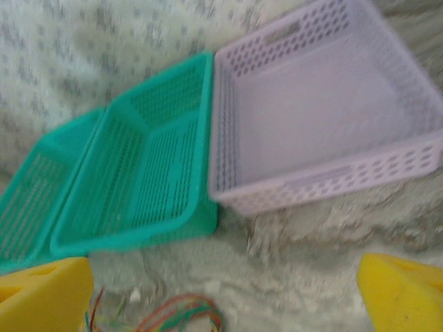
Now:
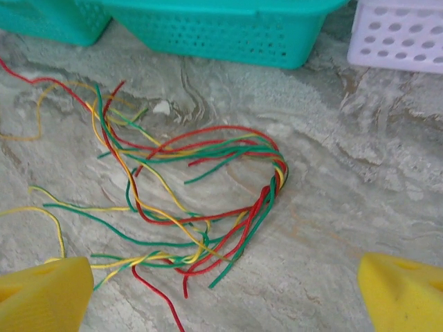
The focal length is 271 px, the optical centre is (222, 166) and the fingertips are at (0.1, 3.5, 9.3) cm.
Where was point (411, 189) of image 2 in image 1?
[308, 303]
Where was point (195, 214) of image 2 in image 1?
out of view
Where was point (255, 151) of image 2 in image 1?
[199, 311]
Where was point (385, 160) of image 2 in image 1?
[285, 284]
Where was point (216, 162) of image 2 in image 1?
[176, 330]
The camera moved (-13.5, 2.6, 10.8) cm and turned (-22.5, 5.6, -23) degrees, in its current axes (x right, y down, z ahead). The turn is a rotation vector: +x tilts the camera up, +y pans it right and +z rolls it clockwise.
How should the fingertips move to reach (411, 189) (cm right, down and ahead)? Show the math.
Match in image 1: (308, 303)
Lens distortion: small
Corrected for the turn = (308, 303) rotated by (22.5, -5.6, 23) degrees = (239, 202)
Parallax in x = 239 - 411 = -172 px
Pixels from centre = 239 - 222 = 17 px
Depth = (focal length × move right - pixels from centre × move ahead) / parallax = (271 × (-13.5) - 17 × 10.8) / (-172) = (-3658.5 - 183.6) / (-172) = -3842.1 / (-172) = 22.3 cm
Right of the camera ≈ 15.8 cm
Down from the camera ≈ 1.9 cm
From the fingertips = (right, down, depth) - fingertips = (15.8, 1.9, 22.3) - (0.1, 3.5, 9.3) = (15.7, -1.6, 13.0) cm
Would the fingertips close on that exact spot? no
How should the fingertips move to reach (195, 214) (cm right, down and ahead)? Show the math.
Match in image 1: out of view, so can't triangulate
Depth ≈ 24.2 cm
Right of the camera = (x - centre x) × depth / focal length = (195 - 222) × 24.2 / 271 = -2.4 cm
Down from the camera = (y - centre y) × depth / focal length = (214 - 166) × 24.2 / 271 = 4.3 cm
From the fingertips = (right, down, depth) - fingertips = (-2.4, 4.3, 24.2) - (0.1, 3.5, 9.3) = (-2.5, 0.8, 14.9) cm
Would the fingertips close on that exact spot? no
